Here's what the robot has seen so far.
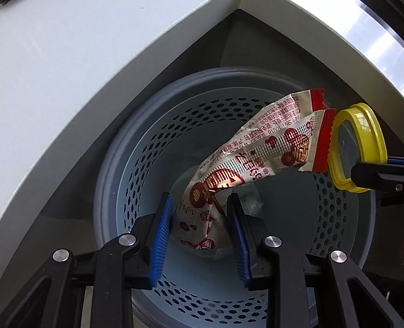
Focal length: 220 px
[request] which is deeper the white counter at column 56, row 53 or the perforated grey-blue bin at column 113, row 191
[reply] The perforated grey-blue bin
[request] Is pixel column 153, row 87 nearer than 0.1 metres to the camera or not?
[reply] Nope
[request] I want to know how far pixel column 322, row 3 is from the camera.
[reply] 0.138 metres
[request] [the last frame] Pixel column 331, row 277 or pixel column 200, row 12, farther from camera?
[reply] Pixel column 200, row 12
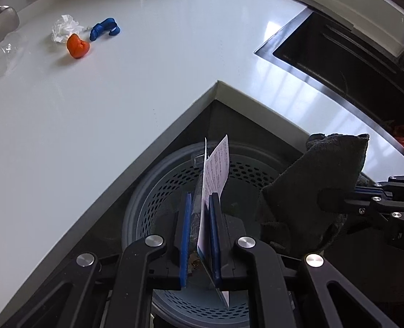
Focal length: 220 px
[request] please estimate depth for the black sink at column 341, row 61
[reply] 0.520 metres
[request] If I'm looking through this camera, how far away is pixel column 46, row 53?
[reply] 0.292 metres
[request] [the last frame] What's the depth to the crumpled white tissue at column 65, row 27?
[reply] 0.295 metres
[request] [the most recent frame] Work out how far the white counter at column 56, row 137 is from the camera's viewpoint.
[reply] 0.219 metres
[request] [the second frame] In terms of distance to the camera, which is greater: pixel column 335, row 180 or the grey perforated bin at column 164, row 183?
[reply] The grey perforated bin at column 164, row 183
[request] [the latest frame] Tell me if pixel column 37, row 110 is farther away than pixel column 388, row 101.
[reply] Nope
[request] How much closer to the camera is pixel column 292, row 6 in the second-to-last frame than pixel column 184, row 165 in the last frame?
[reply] 0.182 metres
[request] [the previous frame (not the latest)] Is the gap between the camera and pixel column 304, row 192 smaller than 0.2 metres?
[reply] Nope
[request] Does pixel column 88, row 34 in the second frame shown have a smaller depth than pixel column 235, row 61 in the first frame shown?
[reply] Nope
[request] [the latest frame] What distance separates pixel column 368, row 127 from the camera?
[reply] 0.263 metres
